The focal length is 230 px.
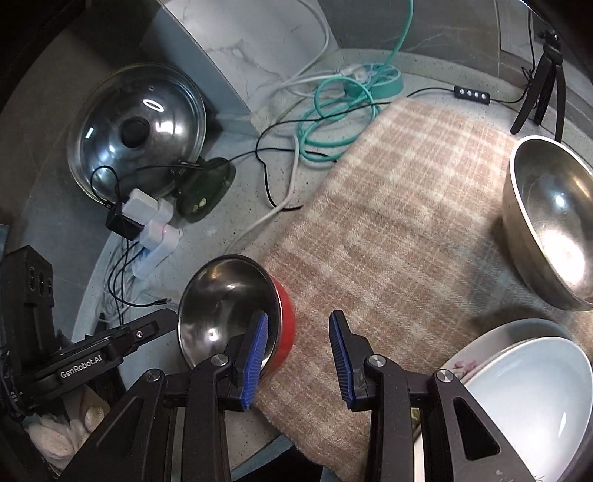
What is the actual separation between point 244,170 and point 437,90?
0.386m

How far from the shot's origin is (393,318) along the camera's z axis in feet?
0.555

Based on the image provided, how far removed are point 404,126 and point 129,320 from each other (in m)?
0.568

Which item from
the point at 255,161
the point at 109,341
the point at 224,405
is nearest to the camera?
the point at 224,405

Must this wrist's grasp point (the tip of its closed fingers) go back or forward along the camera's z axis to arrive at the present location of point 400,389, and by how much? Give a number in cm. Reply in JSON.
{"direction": "back", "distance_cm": 7.0}

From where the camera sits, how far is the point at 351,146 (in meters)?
0.238

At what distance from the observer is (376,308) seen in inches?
7.00

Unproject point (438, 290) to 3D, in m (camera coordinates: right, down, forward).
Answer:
(0.115, 0.027, 0.161)

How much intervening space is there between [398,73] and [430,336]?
1.377 feet

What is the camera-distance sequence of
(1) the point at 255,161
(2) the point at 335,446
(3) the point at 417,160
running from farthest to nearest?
(1) the point at 255,161
(3) the point at 417,160
(2) the point at 335,446

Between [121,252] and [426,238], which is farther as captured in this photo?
[121,252]

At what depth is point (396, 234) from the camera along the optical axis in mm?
192

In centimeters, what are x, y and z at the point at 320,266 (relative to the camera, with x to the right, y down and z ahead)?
(2.1, 0.8, 21.1)

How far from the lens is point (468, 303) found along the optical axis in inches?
5.73

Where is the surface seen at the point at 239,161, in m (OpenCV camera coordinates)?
(-0.105, -0.171, 0.374)

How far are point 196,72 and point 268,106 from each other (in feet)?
0.520

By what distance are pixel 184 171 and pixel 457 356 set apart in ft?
1.562

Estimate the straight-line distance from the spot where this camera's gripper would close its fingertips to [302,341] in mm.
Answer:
74

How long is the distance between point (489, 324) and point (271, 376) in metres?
0.198

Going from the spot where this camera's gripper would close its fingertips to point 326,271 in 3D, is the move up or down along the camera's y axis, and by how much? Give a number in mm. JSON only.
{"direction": "up", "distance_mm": 23}

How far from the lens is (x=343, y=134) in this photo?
0.998 feet

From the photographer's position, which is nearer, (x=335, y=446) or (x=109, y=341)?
(x=109, y=341)

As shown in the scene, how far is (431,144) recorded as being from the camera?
205mm

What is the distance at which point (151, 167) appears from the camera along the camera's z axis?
360mm

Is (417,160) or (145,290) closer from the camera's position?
(417,160)

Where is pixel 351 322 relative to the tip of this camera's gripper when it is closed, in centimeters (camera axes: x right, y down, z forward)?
(4.4, 1.8, 5.3)

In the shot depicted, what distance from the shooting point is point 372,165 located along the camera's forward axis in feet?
0.734
